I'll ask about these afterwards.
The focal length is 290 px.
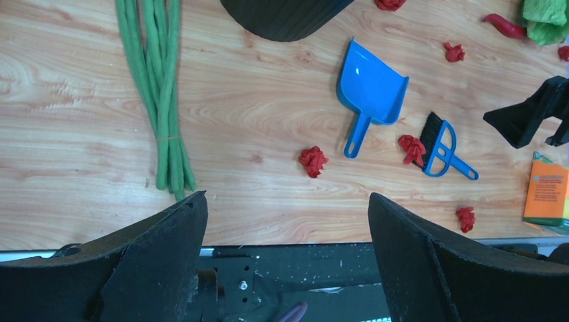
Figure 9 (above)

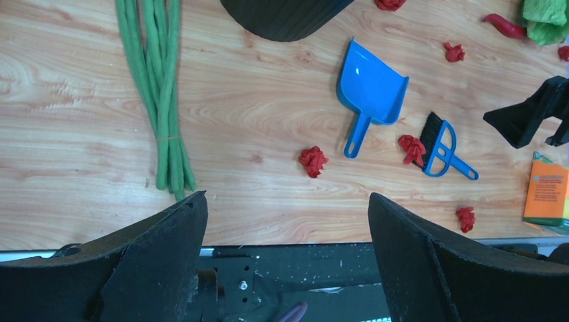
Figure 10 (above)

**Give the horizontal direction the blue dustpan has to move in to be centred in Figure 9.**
Left

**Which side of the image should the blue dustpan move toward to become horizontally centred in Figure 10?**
Left

